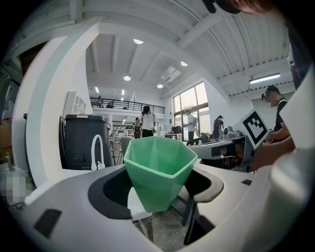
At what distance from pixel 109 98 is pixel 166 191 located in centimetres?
711.4

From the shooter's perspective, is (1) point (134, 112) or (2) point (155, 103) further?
(2) point (155, 103)

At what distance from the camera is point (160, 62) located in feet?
12.475

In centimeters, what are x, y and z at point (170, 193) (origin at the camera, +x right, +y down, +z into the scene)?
(1.3, 6.8, 6.0)

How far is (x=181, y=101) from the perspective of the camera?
595.2 cm

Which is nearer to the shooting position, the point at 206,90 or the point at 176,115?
the point at 206,90

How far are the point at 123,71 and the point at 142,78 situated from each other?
145.1cm

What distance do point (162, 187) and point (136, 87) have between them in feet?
22.209

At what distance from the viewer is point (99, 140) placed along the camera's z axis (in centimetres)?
70.4

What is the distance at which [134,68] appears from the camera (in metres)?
4.197

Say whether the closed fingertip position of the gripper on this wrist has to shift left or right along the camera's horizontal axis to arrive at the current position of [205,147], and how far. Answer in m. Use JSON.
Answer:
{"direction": "right", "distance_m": 0.092}

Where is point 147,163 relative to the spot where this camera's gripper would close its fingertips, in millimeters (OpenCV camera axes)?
(-23, 8, 4)

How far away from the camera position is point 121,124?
570.8 cm

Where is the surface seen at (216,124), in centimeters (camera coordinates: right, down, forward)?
(250.6, -8.6, 266.4)

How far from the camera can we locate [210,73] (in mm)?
1583

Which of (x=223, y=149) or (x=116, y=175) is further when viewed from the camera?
(x=223, y=149)

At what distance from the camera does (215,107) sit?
11.308 feet

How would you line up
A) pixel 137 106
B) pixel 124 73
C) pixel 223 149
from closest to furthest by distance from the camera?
pixel 223 149 → pixel 124 73 → pixel 137 106

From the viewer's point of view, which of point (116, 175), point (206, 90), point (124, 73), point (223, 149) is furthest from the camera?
point (124, 73)

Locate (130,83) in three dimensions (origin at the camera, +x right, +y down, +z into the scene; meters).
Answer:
(-2.168, -3.469, 5.329)

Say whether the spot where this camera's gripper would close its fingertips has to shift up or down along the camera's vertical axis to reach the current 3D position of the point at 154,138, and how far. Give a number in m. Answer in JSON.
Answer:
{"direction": "up", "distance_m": 0.035}

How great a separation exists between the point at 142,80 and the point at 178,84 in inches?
112.97

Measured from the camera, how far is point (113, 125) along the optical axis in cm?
535.5

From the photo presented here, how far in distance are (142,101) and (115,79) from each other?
2.869 metres

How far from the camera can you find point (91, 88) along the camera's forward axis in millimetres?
4125

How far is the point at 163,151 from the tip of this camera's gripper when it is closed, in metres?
0.014

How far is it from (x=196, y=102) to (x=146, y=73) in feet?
13.592
